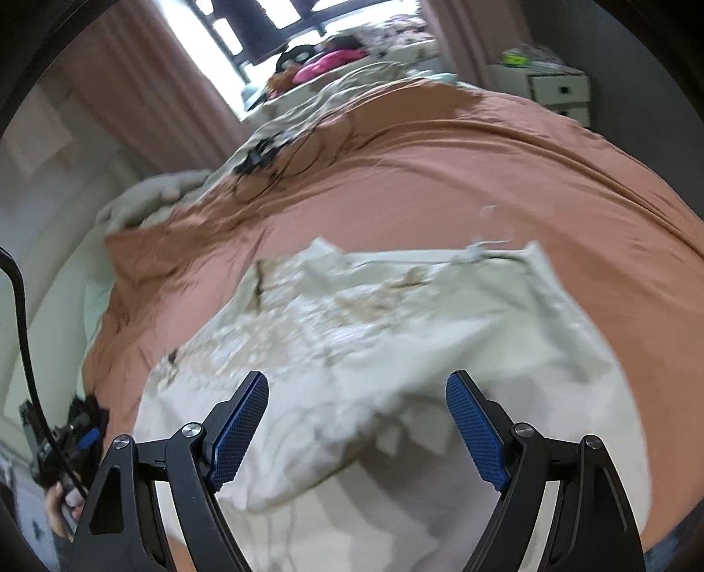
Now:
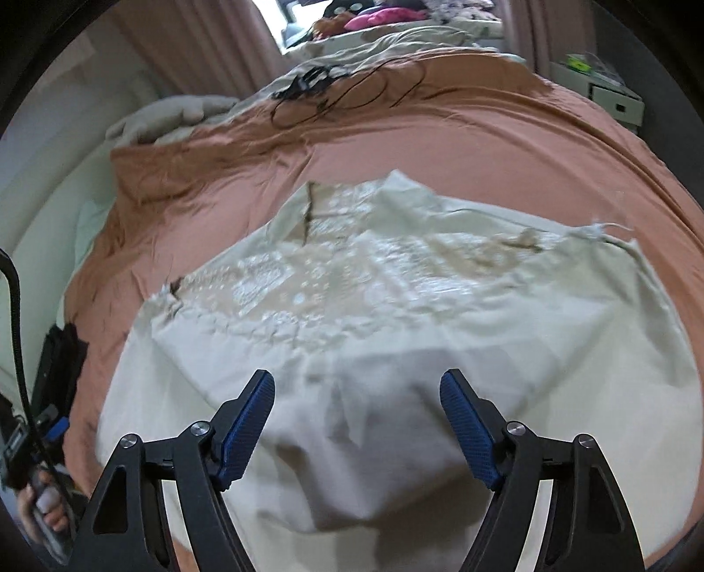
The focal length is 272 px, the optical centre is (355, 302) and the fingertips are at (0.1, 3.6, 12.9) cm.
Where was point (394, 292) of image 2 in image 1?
[308, 345]
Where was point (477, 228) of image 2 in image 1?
[375, 277]
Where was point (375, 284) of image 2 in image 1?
[298, 340]
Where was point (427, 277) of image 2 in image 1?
[336, 328]
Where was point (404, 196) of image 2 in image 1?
[321, 262]
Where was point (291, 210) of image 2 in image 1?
[245, 287]
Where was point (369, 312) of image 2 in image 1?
[289, 362]
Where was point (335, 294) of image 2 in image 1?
[275, 351]
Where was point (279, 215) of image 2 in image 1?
[238, 292]
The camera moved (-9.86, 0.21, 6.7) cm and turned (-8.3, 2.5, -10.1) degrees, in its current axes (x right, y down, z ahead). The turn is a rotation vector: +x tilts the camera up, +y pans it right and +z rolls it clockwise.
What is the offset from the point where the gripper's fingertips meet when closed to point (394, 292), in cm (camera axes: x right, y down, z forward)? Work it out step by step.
In image 1: (308, 345)
Lens distortion: small
Corrected for the turn = (308, 345) rotated by (8.3, -2.5, 10.1) degrees = (293, 296)
Parallax in x = 293 − 394 = -101 px
Pixels from centre = 293 − 355 = -62 px
Depth = (focal length × move right − pixels from centre × move ahead) ÷ parallax = (272 × (-9.86) − (-62) × 6.7) ÷ (-101) = (-2681.92 − (-415.4)) ÷ (-101) = -2266.52 ÷ (-101) = 22.4 cm
Right of the camera = (x − centre x) × depth ÷ focal length = (394 − 355) × 22.4 ÷ 272 = 3.2 cm
Down from the camera = (y − centre y) × depth ÷ focal length = (292 − 302) × 22.4 ÷ 272 = -0.8 cm
From the fingertips = (right, down, depth) − fingertips = (3.2, -0.8, 22.4) − (0.1, 3.6, 12.9) = (3.1, -4.4, 9.5) cm
Is that point where the fingertips would close? no
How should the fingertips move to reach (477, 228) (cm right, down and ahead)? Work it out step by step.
In image 1: (375, 277)
Lens distortion: too large to triangulate
Estimated depth ≈ 23.4 cm
Right of the camera ≈ 11.6 cm
Down from the camera ≈ -7.1 cm
From the fingertips = (right, down, depth) − fingertips = (11.6, -7.1, 23.4) − (0.1, 3.6, 12.9) = (11.5, -10.7, 10.5) cm
Is that point where the fingertips would close? no
